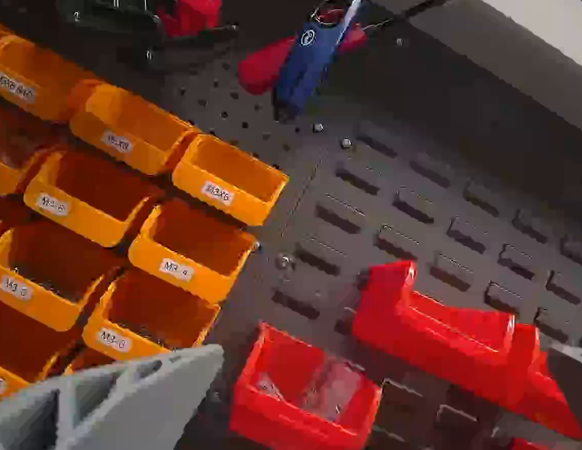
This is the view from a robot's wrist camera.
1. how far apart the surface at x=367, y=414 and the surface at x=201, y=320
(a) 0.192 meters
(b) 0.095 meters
a
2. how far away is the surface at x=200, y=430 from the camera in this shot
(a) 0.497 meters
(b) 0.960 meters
a
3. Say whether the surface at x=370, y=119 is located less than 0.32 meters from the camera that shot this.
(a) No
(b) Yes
a
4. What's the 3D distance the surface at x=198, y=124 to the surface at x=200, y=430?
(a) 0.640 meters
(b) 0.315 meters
b
